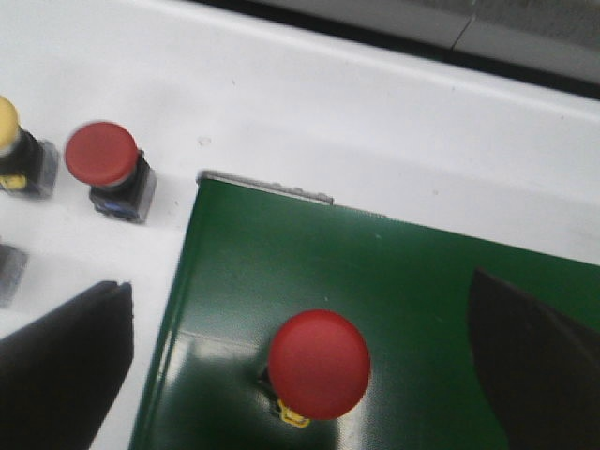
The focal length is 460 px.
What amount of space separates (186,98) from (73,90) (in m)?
0.08

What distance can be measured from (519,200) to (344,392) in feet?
0.85

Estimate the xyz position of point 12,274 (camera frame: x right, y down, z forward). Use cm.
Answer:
(-17.9, 4.3, 28.7)

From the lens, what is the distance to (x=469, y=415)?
0.781 ft

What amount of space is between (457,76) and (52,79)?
0.32 metres

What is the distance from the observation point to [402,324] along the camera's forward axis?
25.0cm

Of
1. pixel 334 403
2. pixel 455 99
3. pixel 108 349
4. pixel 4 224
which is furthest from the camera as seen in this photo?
pixel 455 99

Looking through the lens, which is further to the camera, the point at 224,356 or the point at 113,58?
the point at 113,58

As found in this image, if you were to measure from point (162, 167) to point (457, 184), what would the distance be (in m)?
0.22

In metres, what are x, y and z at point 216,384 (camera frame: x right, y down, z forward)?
(-0.042, 0.090, 0.229)

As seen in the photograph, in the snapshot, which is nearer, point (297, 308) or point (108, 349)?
point (108, 349)

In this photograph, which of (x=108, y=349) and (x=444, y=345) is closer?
(x=108, y=349)

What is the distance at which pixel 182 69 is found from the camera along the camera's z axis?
14.27 inches

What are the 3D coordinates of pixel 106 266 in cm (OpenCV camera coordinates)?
(-12.9, 4.1, 30.6)

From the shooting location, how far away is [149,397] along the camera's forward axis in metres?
0.23

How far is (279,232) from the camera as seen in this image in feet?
0.85

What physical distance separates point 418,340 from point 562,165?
221mm

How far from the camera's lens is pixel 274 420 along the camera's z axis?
0.23 m

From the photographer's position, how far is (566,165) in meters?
0.38

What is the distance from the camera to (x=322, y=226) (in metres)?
0.26

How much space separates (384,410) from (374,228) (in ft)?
0.31

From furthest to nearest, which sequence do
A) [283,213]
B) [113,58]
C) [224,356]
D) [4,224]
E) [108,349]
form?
[113,58] > [4,224] > [283,213] > [224,356] > [108,349]

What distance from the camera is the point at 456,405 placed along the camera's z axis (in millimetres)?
239
